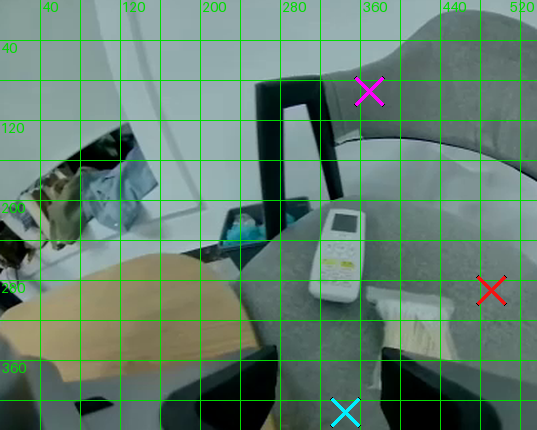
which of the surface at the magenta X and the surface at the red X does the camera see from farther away the surface at the magenta X
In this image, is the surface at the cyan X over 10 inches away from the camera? nope
